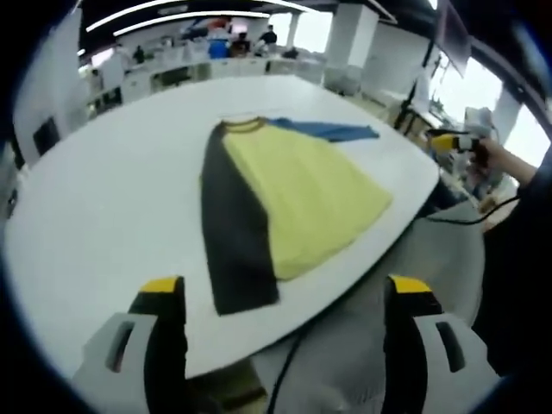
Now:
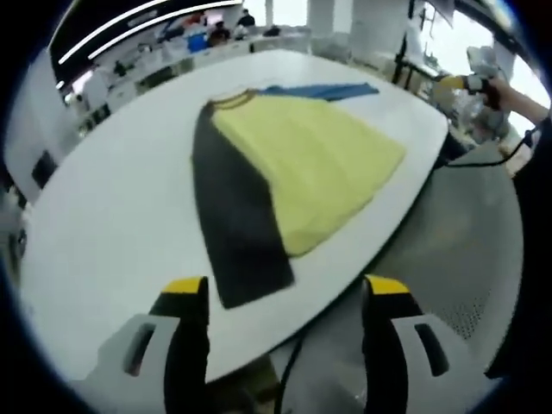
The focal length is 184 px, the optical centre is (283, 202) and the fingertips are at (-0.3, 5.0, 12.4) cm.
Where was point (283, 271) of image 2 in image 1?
[270, 291]
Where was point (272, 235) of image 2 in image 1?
[265, 260]
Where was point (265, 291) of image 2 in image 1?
[254, 305]
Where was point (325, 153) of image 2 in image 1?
[320, 194]
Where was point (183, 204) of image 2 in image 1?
[186, 216]
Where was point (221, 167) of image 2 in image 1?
[225, 189]
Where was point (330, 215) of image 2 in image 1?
[316, 251]
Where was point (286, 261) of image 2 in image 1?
[274, 283]
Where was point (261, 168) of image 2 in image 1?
[261, 198]
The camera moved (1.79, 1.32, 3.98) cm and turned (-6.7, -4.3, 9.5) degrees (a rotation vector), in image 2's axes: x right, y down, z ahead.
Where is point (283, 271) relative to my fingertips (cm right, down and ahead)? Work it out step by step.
In image 1: (270, 291)
Lens distortion: small
Without the rotation = (270, 291) rotated by (6.7, 4.3, -9.5) degrees = (297, 266)
Disparity in x = 297 - 283 = 14 px
Pixels from centre = 297 - 283 = 14 px
Depth = (focal length * move right - pixels from centre * move ahead) / disparity = (184 * 1.79 - 14 * 3.98) / 14 = (329.36 - 55.72) / 14 = 273.64 / 14 = 19.5 cm
Right of the camera ≈ -0.1 cm
Down from the camera ≈ 7.7 cm
From the fingertips = (right, down, depth) - fingertips = (-0.1, 7.7, 19.5) - (-0.3, 5.0, 12.4) = (0.2, 2.7, 7.1) cm
Between the fingers? no
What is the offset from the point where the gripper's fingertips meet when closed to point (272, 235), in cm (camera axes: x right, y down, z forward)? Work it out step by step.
In image 1: (265, 260)
Lens distortion: too large to triangulate
Depth by eye ≈ 21.3 cm
Right of the camera = (x - centre x) * depth / focal length = (272 - 283) * 21.3 / 184 = -1.3 cm
Down from the camera = (y - centre y) * depth / focal length = (235 - 202) * 21.3 / 184 = 3.8 cm
From the fingertips = (right, down, depth) - fingertips = (-1.3, 3.8, 21.3) - (-0.3, 5.0, 12.4) = (-1.0, -1.2, 8.9) cm
Between the fingers? no
